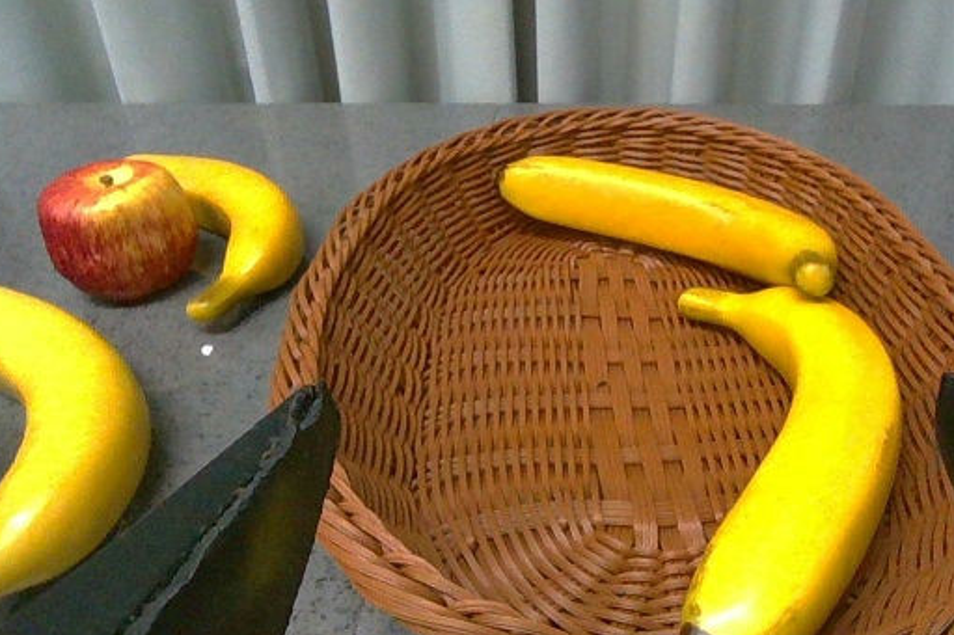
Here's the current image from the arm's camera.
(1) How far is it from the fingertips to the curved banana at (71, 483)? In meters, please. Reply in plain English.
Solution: The gap from the gripper tips to the curved banana at (71, 483) is around 0.233 m.
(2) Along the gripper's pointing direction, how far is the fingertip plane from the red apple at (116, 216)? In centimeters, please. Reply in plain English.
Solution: Projected onto the approach axis, the distance from the fingertips to the red apple at (116, 216) comes to 24.2 cm.
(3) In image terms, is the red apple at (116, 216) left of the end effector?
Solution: Yep
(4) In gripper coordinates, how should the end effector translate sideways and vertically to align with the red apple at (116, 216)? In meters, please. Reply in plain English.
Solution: The in-plane displacement from the gripper axis to the red apple at (116, 216) amounts to 0.226 m to the left and 0.107 m down.
